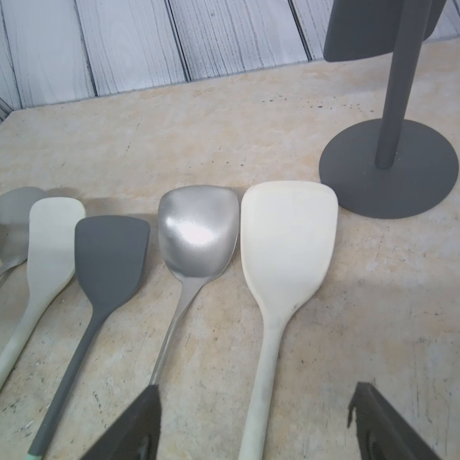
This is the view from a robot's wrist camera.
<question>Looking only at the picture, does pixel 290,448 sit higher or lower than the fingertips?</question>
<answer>Pixel 290,448 is lower in the picture.</answer>
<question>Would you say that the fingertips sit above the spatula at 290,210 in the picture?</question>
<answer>No.</answer>
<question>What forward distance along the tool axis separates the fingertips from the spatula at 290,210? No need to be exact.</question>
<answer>Approx. 6 in.</answer>
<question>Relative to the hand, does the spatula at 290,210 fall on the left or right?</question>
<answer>I'm going with right.</answer>
